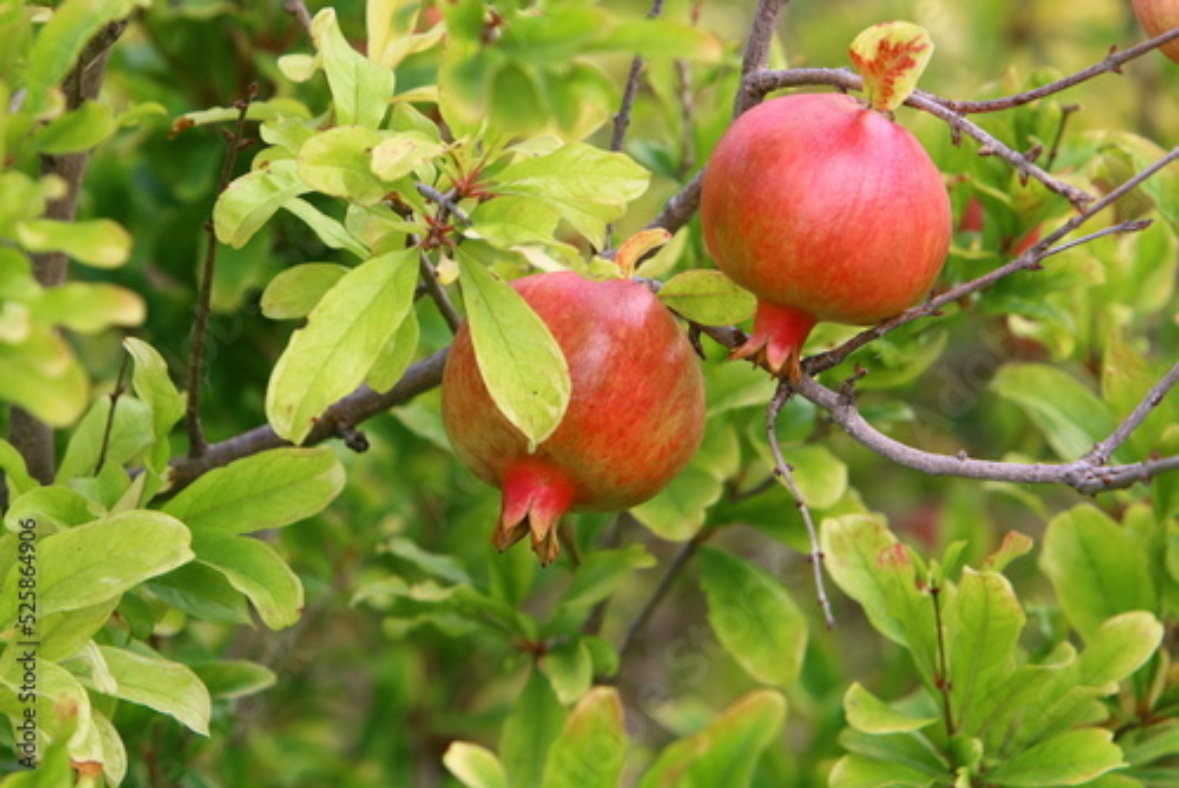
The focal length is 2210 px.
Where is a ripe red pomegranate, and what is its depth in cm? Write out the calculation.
Pixel: (600, 416)
Edge pixels: (494, 541), (666, 310)
Span in pixels = √((666 - 494)² + (541 - 310)²) = 288 px
True span ≈ 9.3 cm
Distance = focal length × true span / span in pixels = 2210 × 9.3 / 288 = 71.4 cm
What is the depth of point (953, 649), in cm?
80.9
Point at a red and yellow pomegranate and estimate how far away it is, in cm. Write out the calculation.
Pixel: (824, 215)
Edge pixels: (776, 373), (923, 31)
Span in pixels = √((923 - 776)² + (373 - 31)²) = 372 px
True span ≈ 11.5 cm
Distance = focal length × true span / span in pixels = 2210 × 11.5 / 372 = 68.3 cm
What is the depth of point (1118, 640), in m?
0.821
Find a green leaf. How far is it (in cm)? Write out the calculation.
Pixel: (515, 352)
Edge pixels: (460, 248), (550, 432)
Span in pixels = √((550 - 460)² + (432 - 248)²) = 205 px
True span ≈ 6.4 cm
Distance = focal length × true span / span in pixels = 2210 × 6.4 / 205 = 69.0 cm
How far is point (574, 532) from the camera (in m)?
0.970
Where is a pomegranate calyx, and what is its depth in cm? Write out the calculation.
Pixel: (534, 508)
Edge pixels: (538, 461), (541, 562)
Span in pixels = √((541 - 538)² + (562 - 461)²) = 101 px
True span ≈ 3.3 cm
Distance = focal length × true span / span in pixels = 2210 × 3.3 / 101 = 72.2 cm
